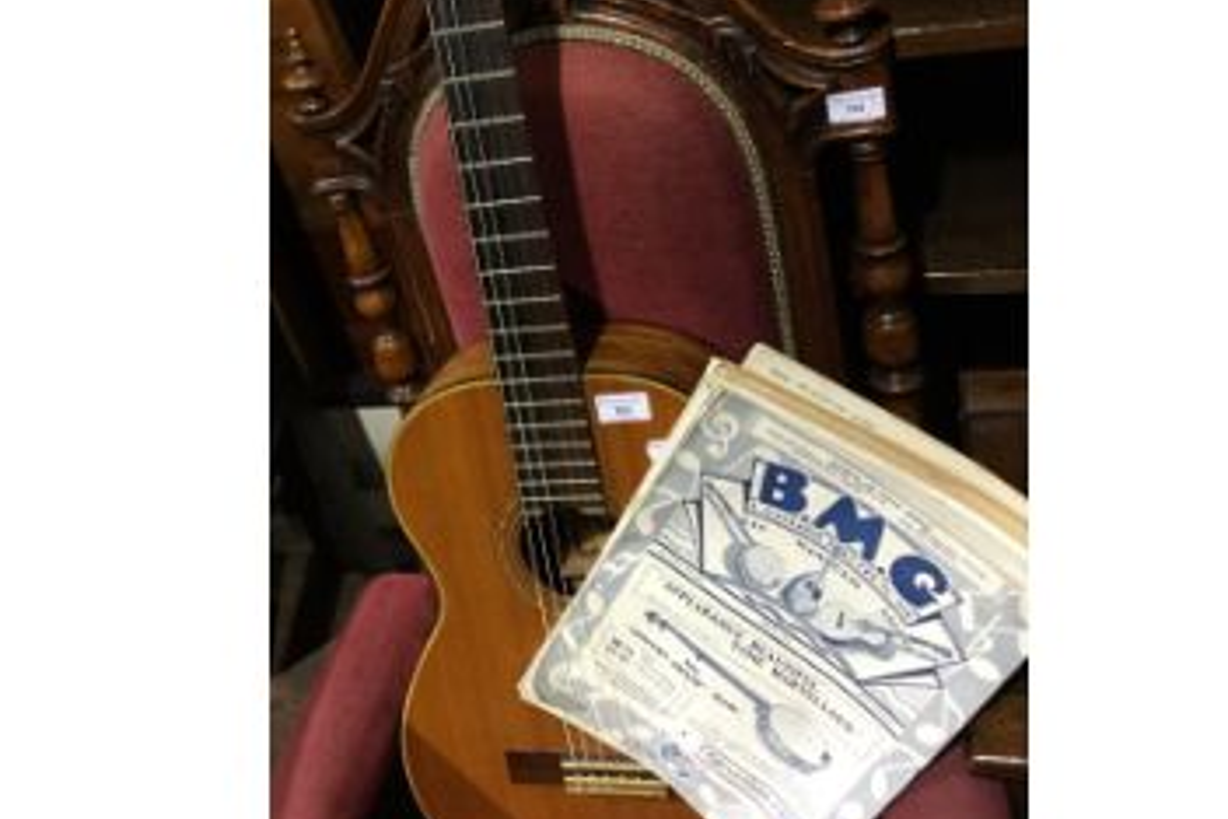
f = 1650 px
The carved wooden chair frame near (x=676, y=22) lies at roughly 1.19 meters from the camera.
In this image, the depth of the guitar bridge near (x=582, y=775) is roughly 1.35 meters.
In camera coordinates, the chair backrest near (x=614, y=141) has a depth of 1.24 meters.
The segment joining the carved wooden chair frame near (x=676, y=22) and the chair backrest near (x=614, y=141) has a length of 0.11 meters.
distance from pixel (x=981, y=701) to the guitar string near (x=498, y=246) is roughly 0.48 meters
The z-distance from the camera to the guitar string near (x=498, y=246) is 1.23 meters.
